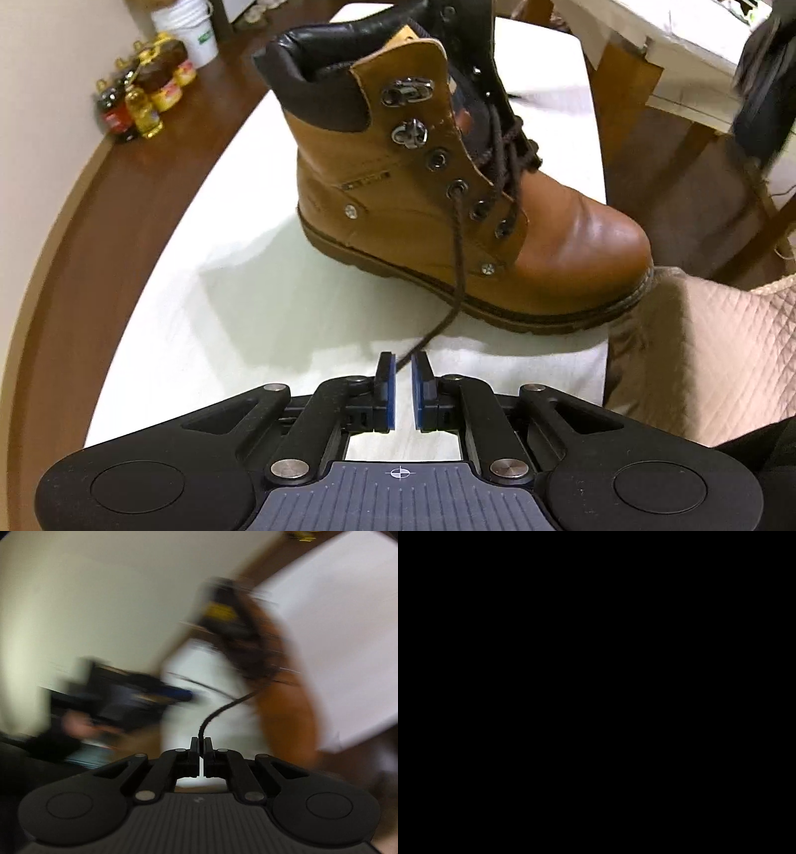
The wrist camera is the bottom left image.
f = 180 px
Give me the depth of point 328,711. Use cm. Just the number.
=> 22.9
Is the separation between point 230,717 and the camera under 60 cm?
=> Yes
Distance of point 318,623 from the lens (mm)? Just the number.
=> 267
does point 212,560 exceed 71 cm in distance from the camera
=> Yes
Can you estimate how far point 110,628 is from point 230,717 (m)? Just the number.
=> 1.810
